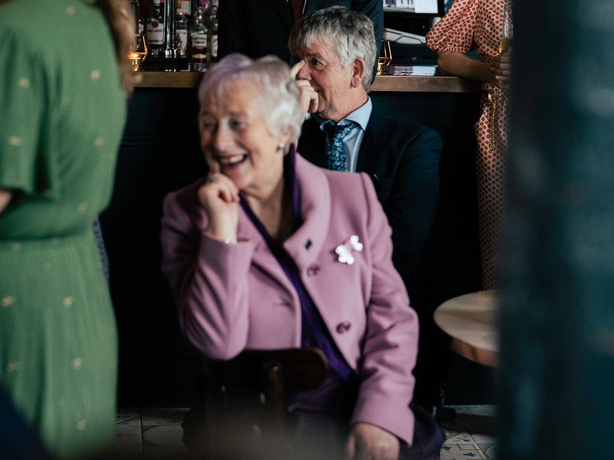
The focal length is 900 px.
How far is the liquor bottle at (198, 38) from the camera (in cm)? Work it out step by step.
Edges: (198, 6), (196, 63)
True size: about 22.9 cm
Apparent size = sqrt((198 - 196)^2 + (63 - 6)^2) = 57 px
Distance from the camera = focal length * true size / apparent size = 900 * 22.9 / 57 = 361.6 cm
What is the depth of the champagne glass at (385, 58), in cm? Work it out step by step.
Edges: (386, 38), (380, 75)
True size: about 14.6 cm
Apparent size = sqrt((386 - 380)^2 + (75 - 38)^2) = 37 px
Distance from the camera = focal length * true size / apparent size = 900 * 14.6 / 37 = 355.1 cm
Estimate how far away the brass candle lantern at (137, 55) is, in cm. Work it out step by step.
Edges: (144, 35), (133, 71)
True size: about 14.7 cm
Apparent size = sqrt((144 - 133)^2 + (71 - 35)^2) = 38 px
Distance from the camera = focal length * true size / apparent size = 900 * 14.7 / 38 = 348.2 cm
